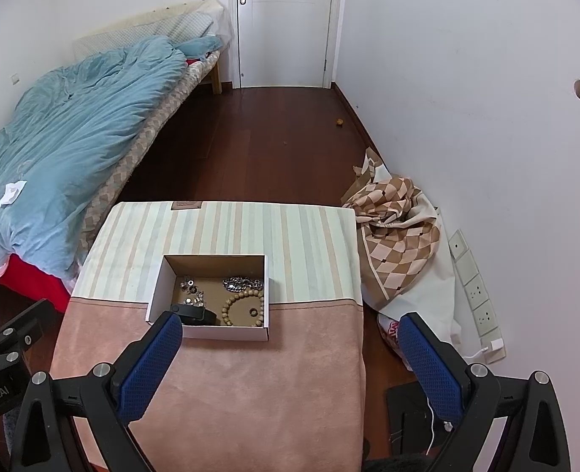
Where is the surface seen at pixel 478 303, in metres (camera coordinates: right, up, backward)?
(0.574, -0.202, -0.623)

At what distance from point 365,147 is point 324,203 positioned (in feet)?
2.053

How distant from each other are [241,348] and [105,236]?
1.359 ft

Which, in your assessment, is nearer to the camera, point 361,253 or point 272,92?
point 361,253

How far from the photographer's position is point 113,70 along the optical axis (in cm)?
120.2

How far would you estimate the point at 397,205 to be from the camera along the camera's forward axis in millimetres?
844

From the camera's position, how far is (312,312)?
424mm

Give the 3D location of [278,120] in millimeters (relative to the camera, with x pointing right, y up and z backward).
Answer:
(-83, 829, -1746)

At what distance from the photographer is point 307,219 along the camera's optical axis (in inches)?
21.72

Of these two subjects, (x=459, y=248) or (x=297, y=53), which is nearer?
(x=459, y=248)

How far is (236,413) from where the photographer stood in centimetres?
31.4

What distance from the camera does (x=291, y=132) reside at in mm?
1650

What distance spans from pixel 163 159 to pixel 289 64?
148.2 centimetres

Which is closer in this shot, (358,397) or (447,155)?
(358,397)

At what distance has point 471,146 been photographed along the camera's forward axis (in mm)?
636

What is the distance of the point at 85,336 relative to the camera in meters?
0.352

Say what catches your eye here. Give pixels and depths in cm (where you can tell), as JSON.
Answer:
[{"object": "door", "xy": [287, 16], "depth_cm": 163.7}, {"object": "white cardboard box", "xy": [155, 290], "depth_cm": 35.8}, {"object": "black band", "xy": [196, 316]}, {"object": "silver chain", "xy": [243, 282]}, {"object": "wooden bead bracelet", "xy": [243, 310]}]

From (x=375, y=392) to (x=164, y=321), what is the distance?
83.3 cm
